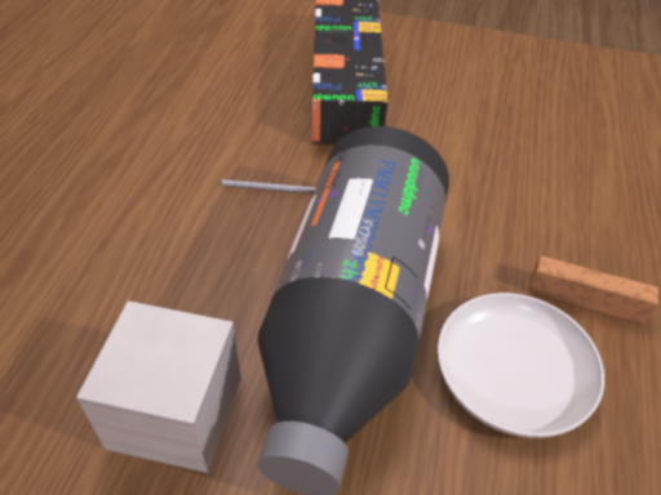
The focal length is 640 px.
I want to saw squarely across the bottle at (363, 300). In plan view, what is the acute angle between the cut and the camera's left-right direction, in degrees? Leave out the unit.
13
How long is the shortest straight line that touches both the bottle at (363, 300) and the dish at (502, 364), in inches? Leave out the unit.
0.5
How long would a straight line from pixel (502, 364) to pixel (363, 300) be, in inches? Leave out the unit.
3.6
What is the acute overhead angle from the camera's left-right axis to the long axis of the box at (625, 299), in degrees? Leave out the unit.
20
